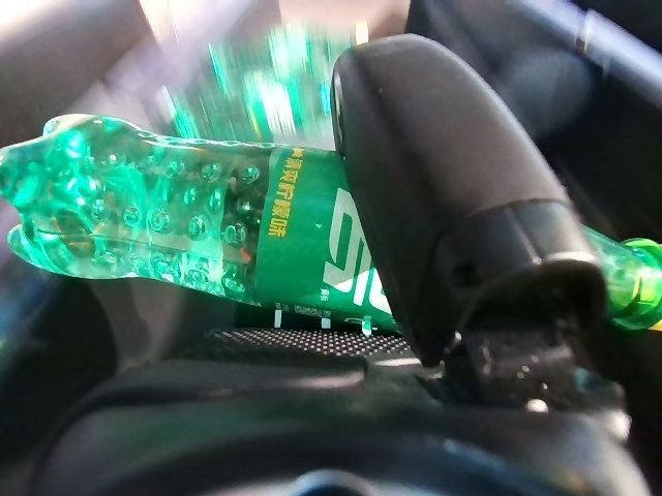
1. How far from the camera would you say the surface at (86, 293) is? Tell me briefly.
Somewhere near 21.5 centimeters.
2. distance from camera to the surface at (39, 367)? Tell me briefly.
About 18.1 centimeters from the camera.
3. Say the depth of the surface at (601, 226). Tell me briefly.
Roughly 25.6 centimeters from the viewpoint.
4. Quick one: the surface at (59, 369) or the surface at (614, 225), which is farther out from the camera? Answer in a sentence.
The surface at (614, 225) is deeper.
